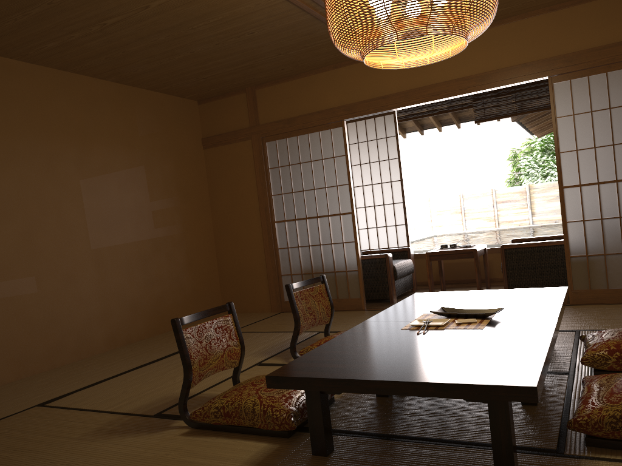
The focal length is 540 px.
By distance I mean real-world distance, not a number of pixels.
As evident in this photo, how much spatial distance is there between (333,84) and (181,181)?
194cm

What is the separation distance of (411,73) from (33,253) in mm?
3657

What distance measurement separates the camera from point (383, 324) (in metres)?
2.87

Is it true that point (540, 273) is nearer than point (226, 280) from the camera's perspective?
Yes

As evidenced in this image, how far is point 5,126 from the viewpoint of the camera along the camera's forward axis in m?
4.18

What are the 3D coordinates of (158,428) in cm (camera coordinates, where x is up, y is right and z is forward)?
(-93, -76, 270)

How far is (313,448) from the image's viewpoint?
2167 mm

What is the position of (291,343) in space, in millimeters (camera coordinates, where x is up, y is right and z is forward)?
(-675, -130, 3655)

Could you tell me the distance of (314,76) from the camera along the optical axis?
18.1 ft

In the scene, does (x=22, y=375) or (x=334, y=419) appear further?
(x=22, y=375)

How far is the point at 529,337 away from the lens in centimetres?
224

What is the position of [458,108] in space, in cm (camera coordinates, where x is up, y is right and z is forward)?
(165, 180, 658)

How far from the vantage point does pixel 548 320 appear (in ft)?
8.25

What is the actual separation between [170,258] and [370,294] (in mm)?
2159

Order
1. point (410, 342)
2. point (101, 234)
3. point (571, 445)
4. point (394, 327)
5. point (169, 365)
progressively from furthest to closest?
point (101, 234), point (169, 365), point (394, 327), point (410, 342), point (571, 445)

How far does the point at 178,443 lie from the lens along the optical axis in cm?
246

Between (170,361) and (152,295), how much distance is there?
55.4 inches

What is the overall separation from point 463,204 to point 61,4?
10.5 m

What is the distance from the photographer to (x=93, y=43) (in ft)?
13.6

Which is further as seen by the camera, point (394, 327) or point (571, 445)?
point (394, 327)

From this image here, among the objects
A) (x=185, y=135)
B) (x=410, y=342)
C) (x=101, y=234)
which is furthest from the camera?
(x=185, y=135)

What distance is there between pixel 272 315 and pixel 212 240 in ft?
3.95

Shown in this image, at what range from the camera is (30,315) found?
4230mm
